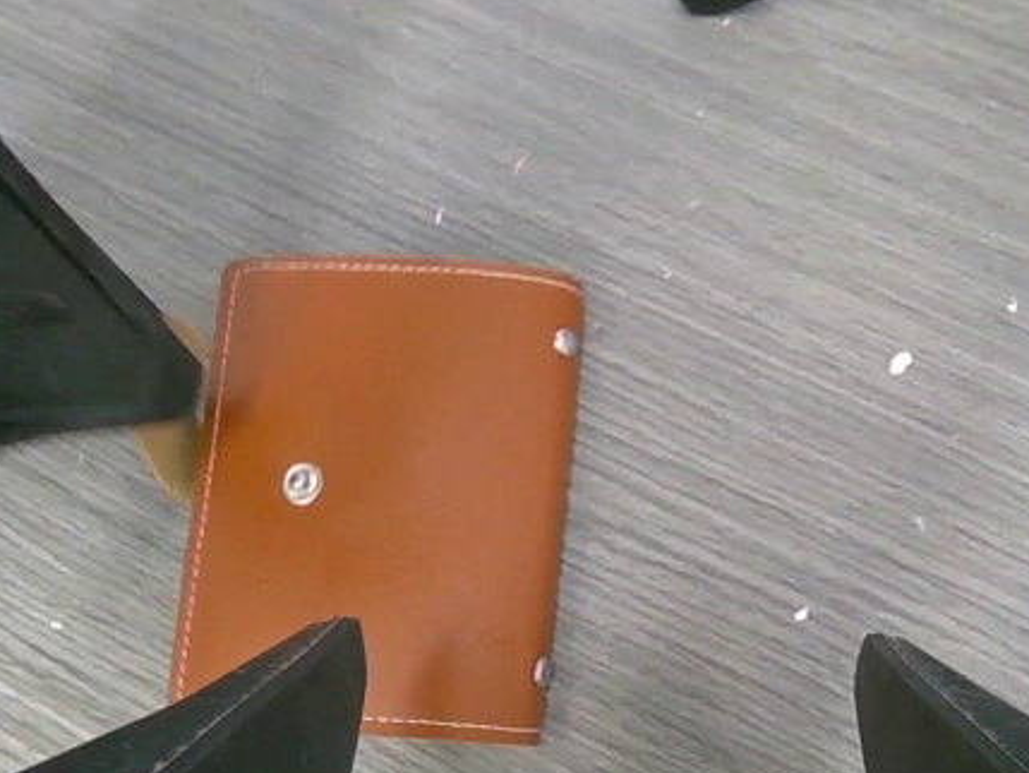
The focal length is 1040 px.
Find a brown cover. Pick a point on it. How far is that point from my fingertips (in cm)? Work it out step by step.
Where the fingertips would meet: at (598, 659), depth: about 14.9 cm
Brown cover: at (392, 363), depth: about 22.6 cm
Ahead = object depth - fingertip depth = 22.6 - 14.9 = 7.7 cm
Right of the fingertips: about -4.7 cm
Down from the fingertips: about -5.5 cm
Distance = sqrt(ahead^2 + right^2 + down^2) = sqrt(7.7^2 + (-4.7)^2 + (-5.5)^2) = 10.6 cm
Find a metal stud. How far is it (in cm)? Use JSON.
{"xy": [305, 478], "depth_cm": 22.3}
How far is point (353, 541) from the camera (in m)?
0.221
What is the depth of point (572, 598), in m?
0.231
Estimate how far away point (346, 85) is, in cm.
25.7
